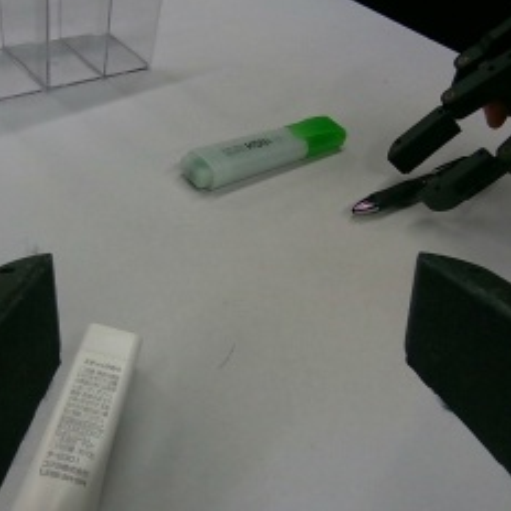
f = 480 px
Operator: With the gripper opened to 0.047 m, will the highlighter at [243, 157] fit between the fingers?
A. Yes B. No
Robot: A.
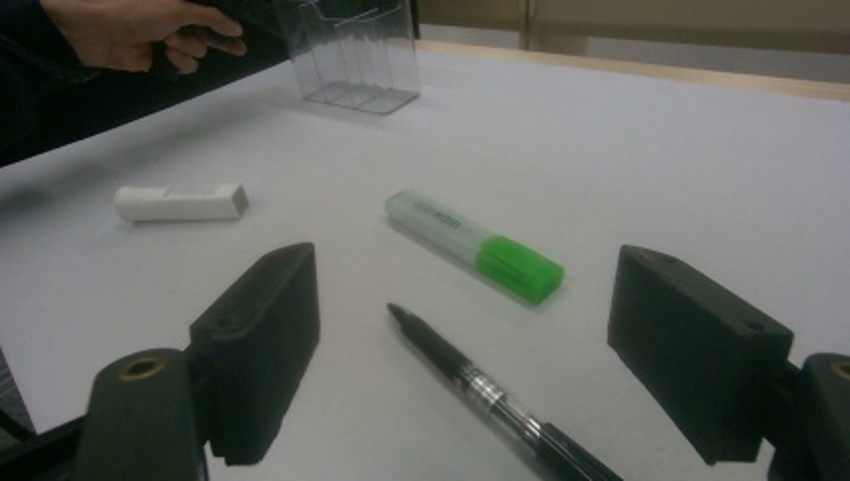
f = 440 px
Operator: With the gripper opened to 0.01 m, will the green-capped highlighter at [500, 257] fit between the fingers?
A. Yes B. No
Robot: B.
